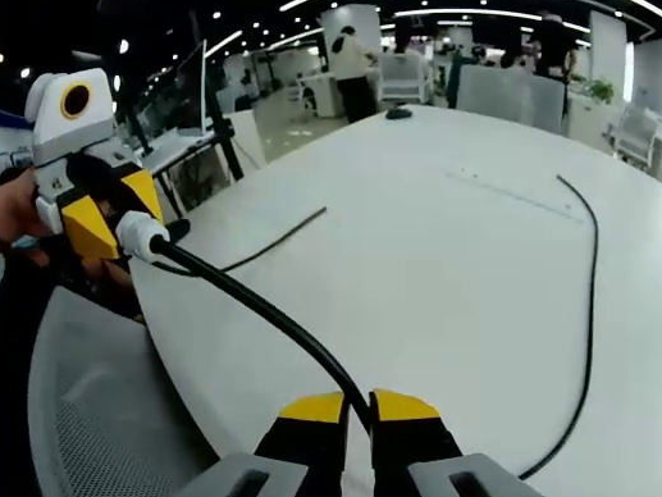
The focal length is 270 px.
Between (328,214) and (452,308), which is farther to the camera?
(328,214)

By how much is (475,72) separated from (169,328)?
4.155ft

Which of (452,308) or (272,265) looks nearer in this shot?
(452,308)

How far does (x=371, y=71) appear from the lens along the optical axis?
9.565ft

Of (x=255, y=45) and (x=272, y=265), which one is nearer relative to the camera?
(x=272, y=265)

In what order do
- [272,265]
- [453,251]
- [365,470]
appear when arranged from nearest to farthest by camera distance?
1. [365,470]
2. [453,251]
3. [272,265]

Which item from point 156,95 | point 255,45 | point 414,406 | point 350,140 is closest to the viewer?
point 414,406

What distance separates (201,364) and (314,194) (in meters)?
0.367

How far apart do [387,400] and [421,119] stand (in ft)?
3.151

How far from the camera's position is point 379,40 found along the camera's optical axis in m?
4.139

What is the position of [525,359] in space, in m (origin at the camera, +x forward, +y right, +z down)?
(0.198, 0.190, 0.108)

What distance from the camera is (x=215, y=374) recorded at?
259mm

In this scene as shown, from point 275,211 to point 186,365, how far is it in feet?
1.037

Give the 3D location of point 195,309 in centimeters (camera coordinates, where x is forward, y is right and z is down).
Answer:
(34.4, -19.4, 8.4)

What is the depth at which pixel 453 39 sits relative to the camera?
12.295 ft

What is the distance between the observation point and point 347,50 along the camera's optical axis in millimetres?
2732

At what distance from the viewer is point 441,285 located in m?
0.296

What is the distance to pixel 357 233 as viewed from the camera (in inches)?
15.71

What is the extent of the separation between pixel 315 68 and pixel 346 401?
6011 mm

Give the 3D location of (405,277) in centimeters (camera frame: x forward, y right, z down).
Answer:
(31.6, 8.9, 3.5)

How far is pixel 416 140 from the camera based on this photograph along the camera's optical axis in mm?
678

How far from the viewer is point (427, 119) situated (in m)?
0.841

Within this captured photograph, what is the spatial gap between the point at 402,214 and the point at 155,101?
217.84 inches
